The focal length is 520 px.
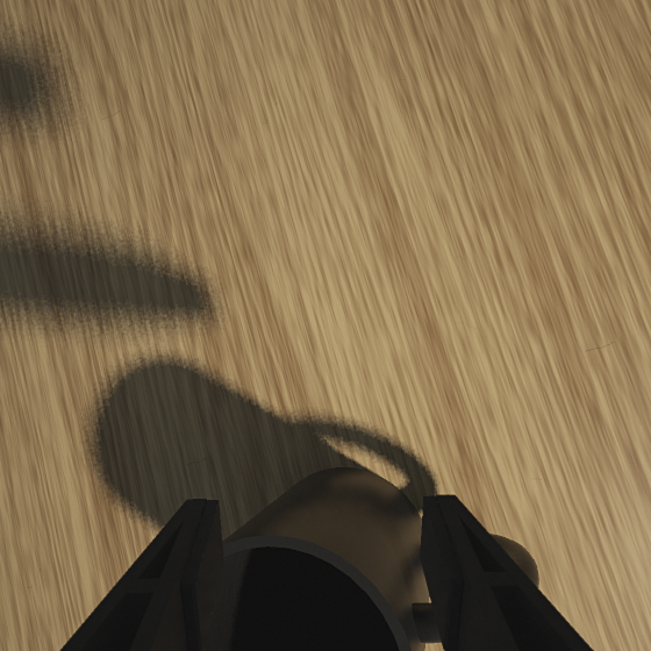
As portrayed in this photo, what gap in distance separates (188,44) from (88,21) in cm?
6.4

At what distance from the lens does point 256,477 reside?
0.784 feet

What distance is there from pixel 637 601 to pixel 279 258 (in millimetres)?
204

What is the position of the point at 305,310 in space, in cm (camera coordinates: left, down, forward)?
(0.9, -0.7, 24.0)

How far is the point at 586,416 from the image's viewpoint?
0.209 metres

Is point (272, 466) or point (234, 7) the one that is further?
point (234, 7)

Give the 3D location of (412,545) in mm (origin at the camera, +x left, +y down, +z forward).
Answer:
(-30, 77, 181)

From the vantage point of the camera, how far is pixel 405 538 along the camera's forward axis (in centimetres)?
17.9

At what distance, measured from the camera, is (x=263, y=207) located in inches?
9.77

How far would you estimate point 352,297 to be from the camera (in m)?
0.235

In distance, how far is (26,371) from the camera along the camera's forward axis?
0.272m

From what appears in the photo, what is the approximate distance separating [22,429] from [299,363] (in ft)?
0.507

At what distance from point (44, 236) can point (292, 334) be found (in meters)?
0.149

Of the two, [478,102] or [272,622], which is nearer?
[272,622]

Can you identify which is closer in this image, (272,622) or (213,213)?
(272,622)

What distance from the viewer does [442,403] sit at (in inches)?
8.75

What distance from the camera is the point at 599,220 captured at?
8.40 inches
